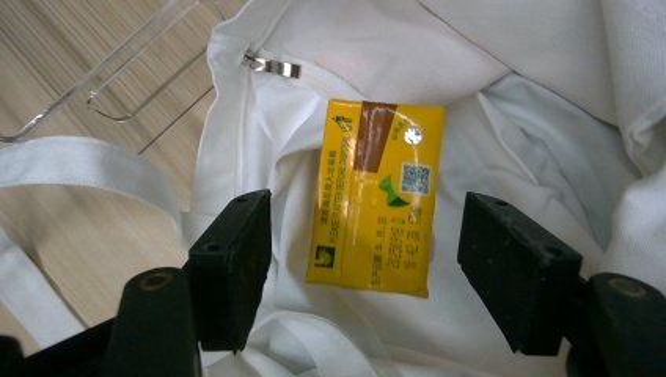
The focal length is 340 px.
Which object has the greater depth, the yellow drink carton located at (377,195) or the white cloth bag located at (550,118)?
The white cloth bag is farther.
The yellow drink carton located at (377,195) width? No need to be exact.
Roughly 38 mm.
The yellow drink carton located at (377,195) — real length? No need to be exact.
60 mm or so.
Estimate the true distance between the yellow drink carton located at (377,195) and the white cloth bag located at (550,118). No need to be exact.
Approximately 145 mm.
